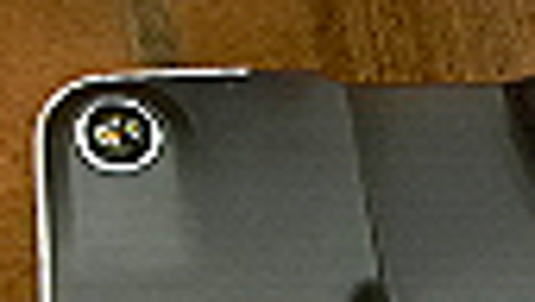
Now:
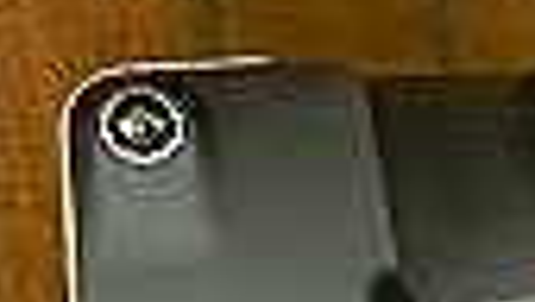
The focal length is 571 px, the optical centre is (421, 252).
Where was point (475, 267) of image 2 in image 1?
[457, 275]
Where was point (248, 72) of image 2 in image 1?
[228, 79]
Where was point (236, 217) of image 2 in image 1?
[214, 226]
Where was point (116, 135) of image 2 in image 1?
[91, 142]
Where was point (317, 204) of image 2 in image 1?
[298, 213]
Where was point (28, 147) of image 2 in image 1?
[5, 154]
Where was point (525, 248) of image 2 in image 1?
[507, 256]
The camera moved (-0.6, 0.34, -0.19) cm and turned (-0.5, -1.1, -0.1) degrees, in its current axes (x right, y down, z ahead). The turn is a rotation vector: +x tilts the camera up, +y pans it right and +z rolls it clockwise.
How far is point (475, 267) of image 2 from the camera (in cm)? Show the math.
In image 1: (457, 275)
Lens distortion: small
Without the rotation = (457, 275) rotated by (0.5, 1.1, 0.1) degrees = (468, 270)
Shift in x = 468 - 475 = -7 px, too small to triangulate
Estimated depth: about 48.2 cm
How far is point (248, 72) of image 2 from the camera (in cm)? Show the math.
In image 1: (228, 79)
Lens distortion: small
Without the rotation = (228, 79) rotated by (0.5, 1.1, 0.1) degrees = (240, 74)
Shift in x = 240 - 248 = -8 px, too small to triangulate
Estimated depth: about 44.1 cm
